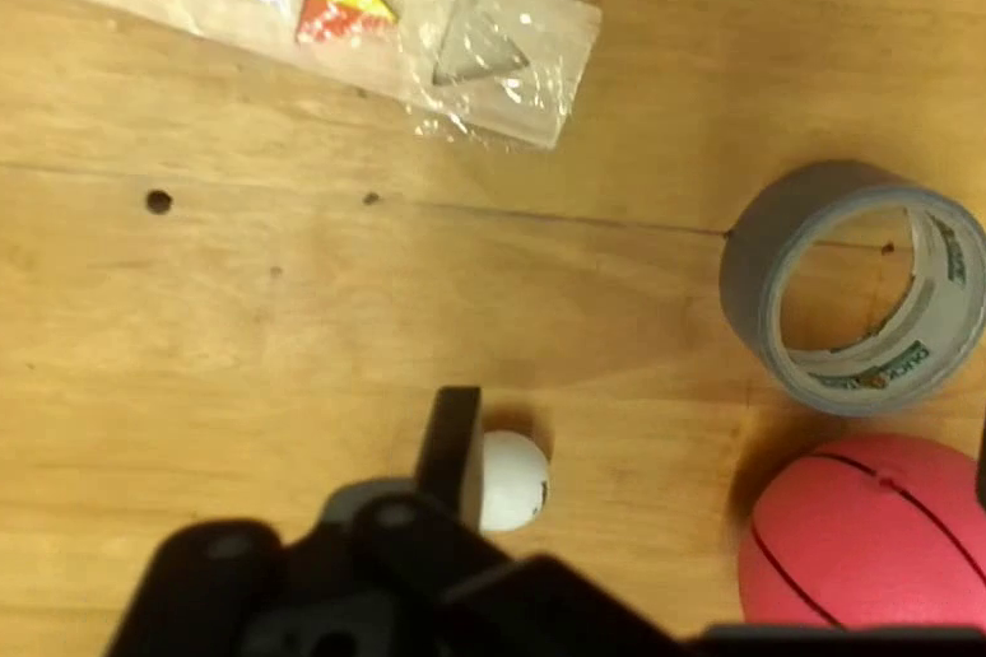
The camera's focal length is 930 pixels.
Seen from behind a backlit sign showing this photo, does the white ball appear to the right or left of the basketball?
A: right
B: left
A
If the basketball were slid straight up to the top edge of the photo, would it still be in the left half?
A: yes
B: no
B
If a divider were set up midway between the white ball and the tape, which compartment would the tape end up in, from the camera's view: right or left?
A: left
B: right
B
If the image were displayed upside down on a monitor, which of the tape or the basketball would a viewer see further down the screen?
A: the tape
B: the basketball
A
Rotate this image 180 degrees: would the basketball then appear higher than the tape?
A: yes
B: no
A
